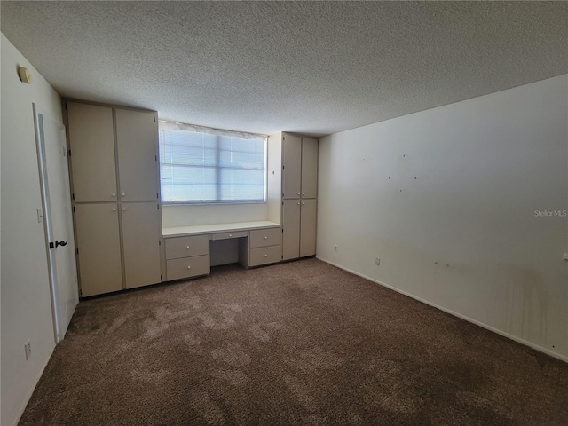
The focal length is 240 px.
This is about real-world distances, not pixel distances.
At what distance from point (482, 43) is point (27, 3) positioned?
2693mm

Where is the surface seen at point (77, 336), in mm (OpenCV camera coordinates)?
(-1905, 1143, 2197)

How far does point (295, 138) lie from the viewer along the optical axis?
14.1 feet

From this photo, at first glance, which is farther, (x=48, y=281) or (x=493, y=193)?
(x=493, y=193)

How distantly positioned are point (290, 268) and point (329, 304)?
134cm

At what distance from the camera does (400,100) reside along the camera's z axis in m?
2.60

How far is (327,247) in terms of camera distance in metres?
4.50

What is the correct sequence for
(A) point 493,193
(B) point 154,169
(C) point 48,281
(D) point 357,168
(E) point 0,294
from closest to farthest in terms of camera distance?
1. (E) point 0,294
2. (C) point 48,281
3. (A) point 493,193
4. (B) point 154,169
5. (D) point 357,168

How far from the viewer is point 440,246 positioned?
279 cm

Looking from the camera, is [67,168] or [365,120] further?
[365,120]

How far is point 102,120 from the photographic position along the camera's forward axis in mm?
2797

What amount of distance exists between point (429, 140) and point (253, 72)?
220cm

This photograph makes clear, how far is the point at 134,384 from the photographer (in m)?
1.68

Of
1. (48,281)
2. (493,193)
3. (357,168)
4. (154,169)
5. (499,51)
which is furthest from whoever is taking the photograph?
(357,168)

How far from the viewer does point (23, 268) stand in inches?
61.6

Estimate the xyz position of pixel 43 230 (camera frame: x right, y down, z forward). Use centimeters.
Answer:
(-191, 14, 188)

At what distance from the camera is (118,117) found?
2.88 meters

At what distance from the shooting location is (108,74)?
81.7 inches

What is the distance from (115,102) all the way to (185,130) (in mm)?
1044

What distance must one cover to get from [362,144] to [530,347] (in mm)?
2941

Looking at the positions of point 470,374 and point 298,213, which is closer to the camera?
point 470,374

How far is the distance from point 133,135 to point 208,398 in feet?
9.69

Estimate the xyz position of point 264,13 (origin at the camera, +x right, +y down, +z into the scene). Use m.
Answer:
(-0.11, -1.12, 1.33)
